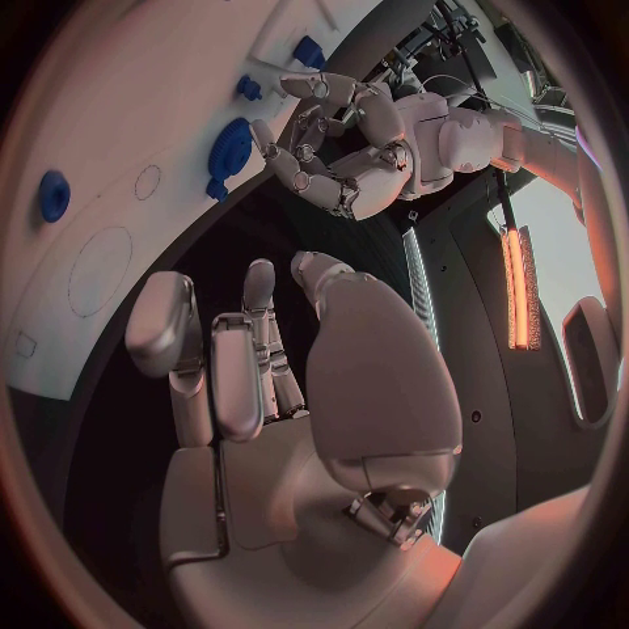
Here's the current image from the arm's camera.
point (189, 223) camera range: 17.3 centimetres.
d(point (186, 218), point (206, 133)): 8.6 centimetres.
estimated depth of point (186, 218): 16.1 centimetres.
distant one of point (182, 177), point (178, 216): Point (178, 216).
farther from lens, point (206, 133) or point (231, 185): Point (231, 185).
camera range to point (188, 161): 10.8 centimetres.
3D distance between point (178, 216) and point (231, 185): 10.9 centimetres.
